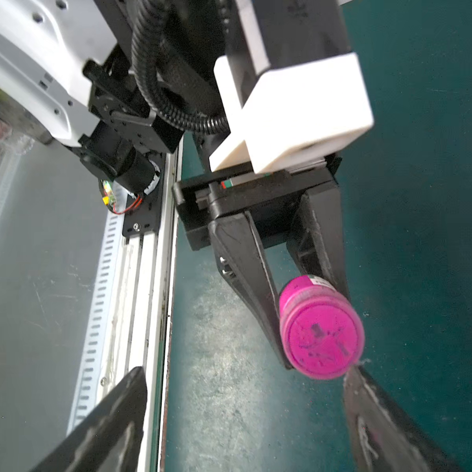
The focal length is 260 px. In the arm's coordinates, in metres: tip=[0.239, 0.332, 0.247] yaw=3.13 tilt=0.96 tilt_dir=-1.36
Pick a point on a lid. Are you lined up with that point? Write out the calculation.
Lid: at (321, 339)
Spot straight below the gripper: (305, 375)
Error right in the picture ~ 0.028 m
Error up in the picture ~ 0.014 m
Picture right, in the arm's axes = (cos(yaw), sin(yaw)) = (cos(3.13), sin(3.13)) = (-1.000, 0.012)
Picture up, in the arm's axes = (-sin(yaw), cos(yaw)) = (-0.012, -1.000)
Move = error right * picture right + error up * picture up = 0.028 * (-1.000, 0.012) + 0.014 * (-0.012, -1.000) = (-0.028, -0.014) m
Target = tip + move = (0.239, 0.332) + (-0.028, -0.014) = (0.211, 0.318) m
Distance to move = sqrt((-0.028)**2 + (-0.014)**2) = 0.031 m
Lined up (within 0.02 m)? 0.031 >= 0.02, so no
